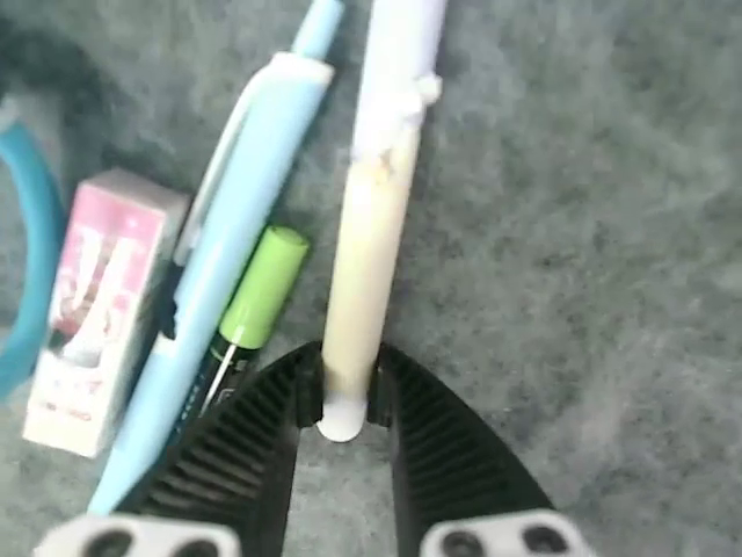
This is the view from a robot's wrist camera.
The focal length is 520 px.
Longest side of the pink eraser — how long?
Answer: 6.0 centimeters
distance from camera to the blue pen?
Answer: 10.1 centimeters
At what distance from the camera does the pink eraser appear?
Answer: 9.9 centimeters
Please compute the straight-line distance between the green marker at (x=249, y=302) and the blue pen at (x=222, y=232).
Answer: 1.5 centimeters
